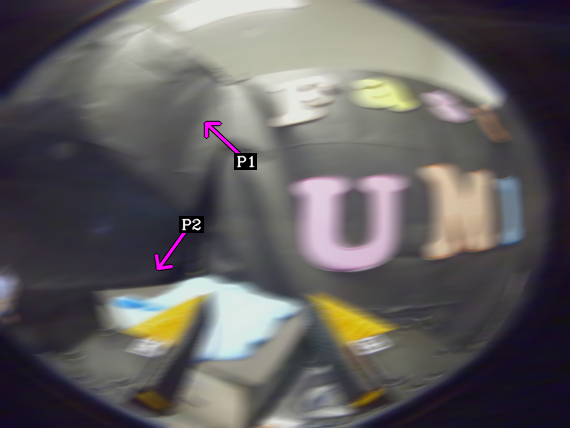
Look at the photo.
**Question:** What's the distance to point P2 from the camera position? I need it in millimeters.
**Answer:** 451 mm

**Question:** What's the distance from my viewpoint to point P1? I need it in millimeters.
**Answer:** 621 mm

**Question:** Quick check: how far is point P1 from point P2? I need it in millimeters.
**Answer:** 609 mm

